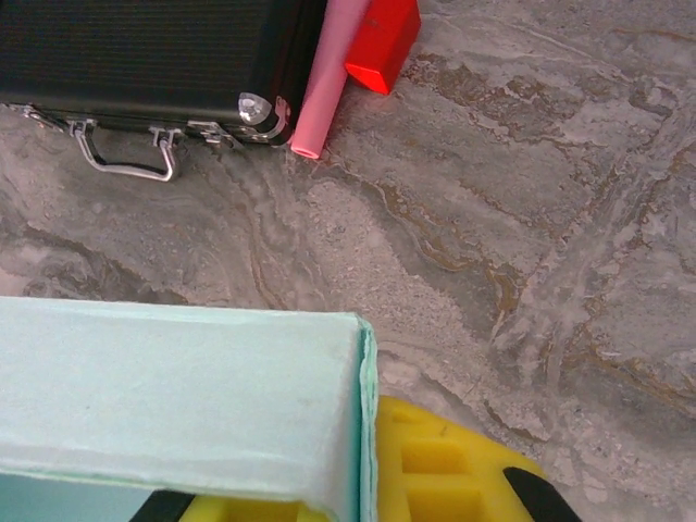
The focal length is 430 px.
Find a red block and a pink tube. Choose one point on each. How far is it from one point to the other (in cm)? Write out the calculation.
Red block: pixel (389, 26), depth ≈ 29.0 cm
Pink tube: pixel (344, 15), depth ≈ 30.0 cm
Difference across the image ≈ 3.4 cm
Depth difference = 30.0 - 29.0 = 1.0 cm
Total distance = √(difference across the image² + depth difference²) = √(3.4² + 1.0²) = 3.5 cm
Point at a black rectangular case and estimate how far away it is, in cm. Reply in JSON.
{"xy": [213, 71], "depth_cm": 28.5}
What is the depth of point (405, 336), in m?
0.282
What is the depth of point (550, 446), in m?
0.246
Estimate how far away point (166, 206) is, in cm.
36.0
